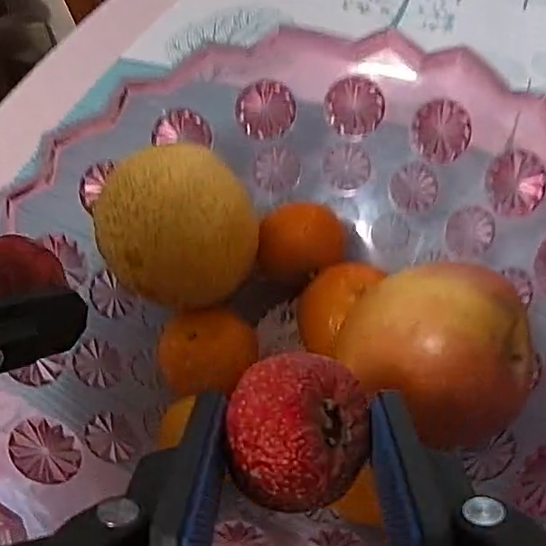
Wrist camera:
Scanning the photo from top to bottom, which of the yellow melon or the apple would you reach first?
the yellow melon
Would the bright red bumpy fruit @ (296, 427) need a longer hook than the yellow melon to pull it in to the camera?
no
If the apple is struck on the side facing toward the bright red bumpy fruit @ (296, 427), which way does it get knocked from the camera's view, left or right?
right
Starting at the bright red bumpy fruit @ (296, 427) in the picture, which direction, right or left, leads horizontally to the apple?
right
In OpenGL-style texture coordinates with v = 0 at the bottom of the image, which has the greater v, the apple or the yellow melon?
the yellow melon
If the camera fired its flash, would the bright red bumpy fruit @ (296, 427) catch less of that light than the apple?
no
